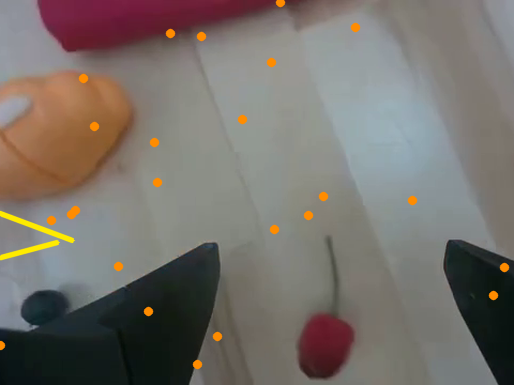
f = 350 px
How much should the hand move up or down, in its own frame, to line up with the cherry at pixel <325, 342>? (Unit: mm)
down: 37 millimeters
